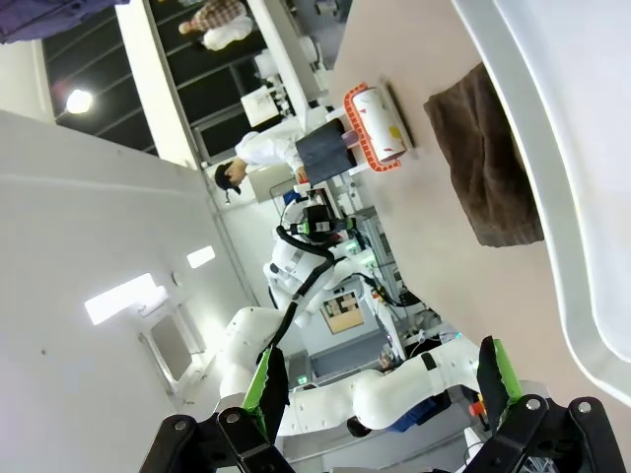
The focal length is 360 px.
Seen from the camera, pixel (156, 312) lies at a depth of 2.97 meters.
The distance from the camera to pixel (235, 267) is 6.08 meters.
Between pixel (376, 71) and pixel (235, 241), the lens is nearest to pixel (376, 71).
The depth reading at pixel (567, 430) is 0.07 meters.
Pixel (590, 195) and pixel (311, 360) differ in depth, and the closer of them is pixel (590, 195).
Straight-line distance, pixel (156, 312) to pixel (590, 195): 3.25 meters.
